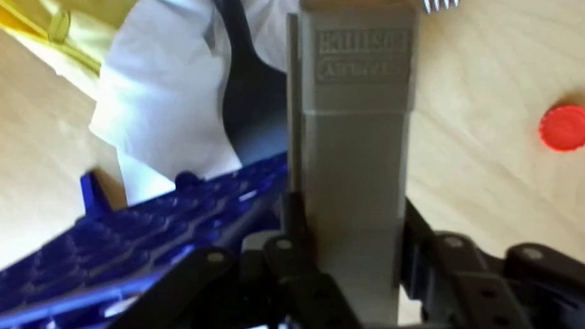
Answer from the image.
I'd like the distance from the camera to the stapler seen at column 359, row 164. I need it in inches. Answer: Roughly 5.2 in from the viewpoint.
I'd like the distance from the camera to pixel column 377, row 170. I need it in inches. Answer: Roughly 5.2 in from the viewpoint.
I'd like the distance from the camera to the black-headed utensil seen at column 253, row 107. I need it in inches. Answer: Roughly 14.1 in from the viewpoint.
I'd like the distance from the camera to pixel column 9, row 27. I need it in inches. Answer: Roughly 12.2 in from the viewpoint.
